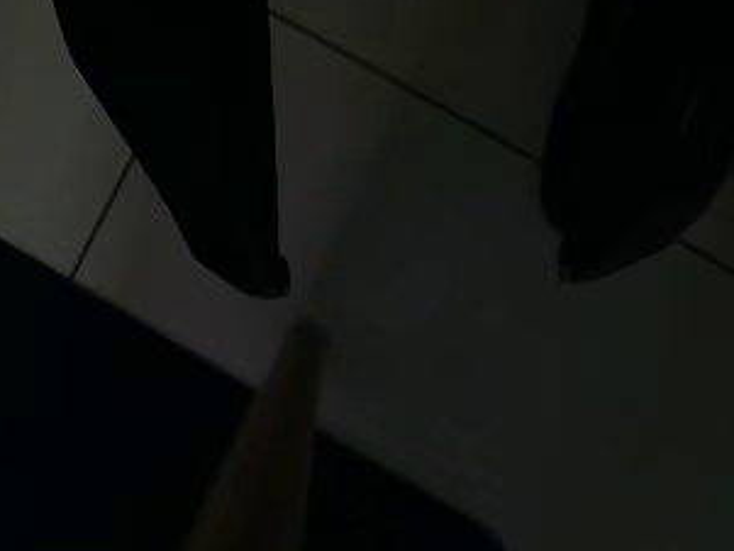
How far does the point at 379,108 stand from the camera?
2.242 feet

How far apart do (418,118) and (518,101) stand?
68 millimetres

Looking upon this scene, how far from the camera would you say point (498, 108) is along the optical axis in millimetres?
671

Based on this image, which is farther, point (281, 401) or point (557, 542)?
point (557, 542)

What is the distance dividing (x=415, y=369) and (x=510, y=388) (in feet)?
0.220

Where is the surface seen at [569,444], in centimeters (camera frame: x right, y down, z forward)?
(13.8, 11.6, 65.9)

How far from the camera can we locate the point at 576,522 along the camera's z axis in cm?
65.6

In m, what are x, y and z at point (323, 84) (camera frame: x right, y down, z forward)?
(-0.031, -0.131, 0.690)

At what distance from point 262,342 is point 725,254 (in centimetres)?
32.1

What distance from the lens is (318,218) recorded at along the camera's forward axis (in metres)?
0.688

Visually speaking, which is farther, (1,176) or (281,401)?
(1,176)

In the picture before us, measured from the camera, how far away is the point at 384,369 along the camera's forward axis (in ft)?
2.224

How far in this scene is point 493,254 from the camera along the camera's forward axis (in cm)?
66.9

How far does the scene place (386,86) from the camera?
0.683 meters

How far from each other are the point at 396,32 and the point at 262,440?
1.147 feet

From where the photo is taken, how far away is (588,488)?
0.656 metres

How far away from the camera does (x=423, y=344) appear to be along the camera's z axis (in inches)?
26.55

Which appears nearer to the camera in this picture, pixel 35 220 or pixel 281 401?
pixel 281 401

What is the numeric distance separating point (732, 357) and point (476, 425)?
176 millimetres

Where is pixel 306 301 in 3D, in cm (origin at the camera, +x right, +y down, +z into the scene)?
(-4.4, 1.9, 68.7)

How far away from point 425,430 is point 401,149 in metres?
0.194
